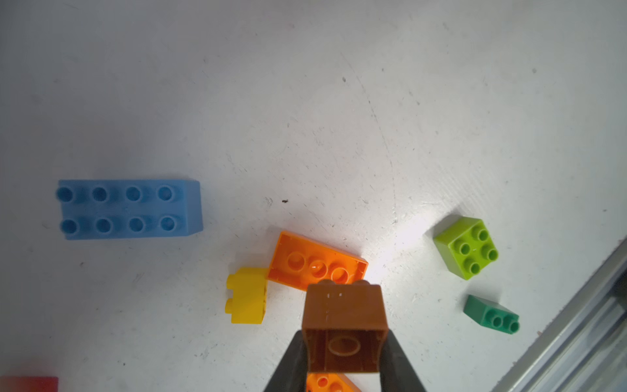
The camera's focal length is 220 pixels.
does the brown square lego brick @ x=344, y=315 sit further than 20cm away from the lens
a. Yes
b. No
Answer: b
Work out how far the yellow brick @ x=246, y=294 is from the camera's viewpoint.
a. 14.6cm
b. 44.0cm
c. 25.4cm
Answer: a
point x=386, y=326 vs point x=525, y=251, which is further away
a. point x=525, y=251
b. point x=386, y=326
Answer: a
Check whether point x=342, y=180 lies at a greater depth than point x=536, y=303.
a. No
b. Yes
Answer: a
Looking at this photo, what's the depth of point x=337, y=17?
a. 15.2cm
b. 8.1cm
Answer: a
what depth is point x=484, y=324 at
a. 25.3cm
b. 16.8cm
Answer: b
